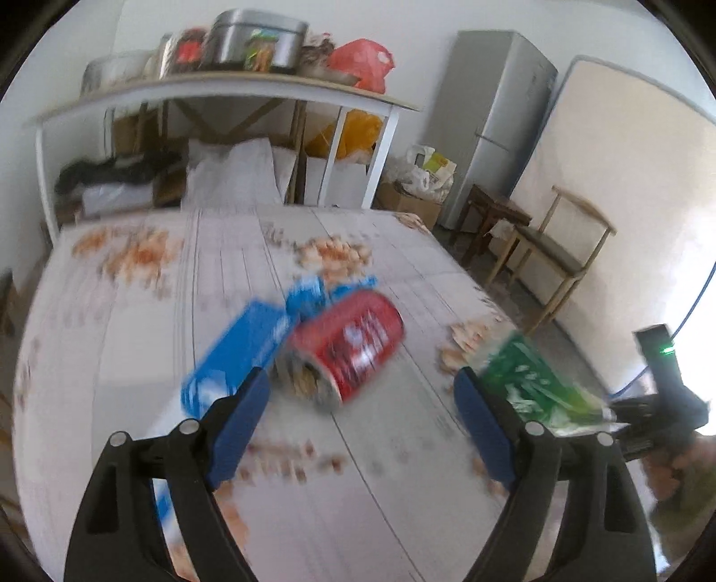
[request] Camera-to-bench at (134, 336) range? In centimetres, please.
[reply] That's 19.4 centimetres.
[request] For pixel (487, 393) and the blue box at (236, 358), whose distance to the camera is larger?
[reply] Looks like the blue box at (236, 358).
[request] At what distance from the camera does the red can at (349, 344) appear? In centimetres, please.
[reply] Roughly 18.0 centimetres from the viewpoint.
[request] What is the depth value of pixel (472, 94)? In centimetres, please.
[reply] Close to 136.9 centimetres.
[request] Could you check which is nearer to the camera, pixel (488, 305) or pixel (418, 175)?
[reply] It's pixel (488, 305).
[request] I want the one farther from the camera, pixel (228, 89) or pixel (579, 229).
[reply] It would be pixel (579, 229).
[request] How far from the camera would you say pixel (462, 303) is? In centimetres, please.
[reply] Roughly 36.5 centimetres.
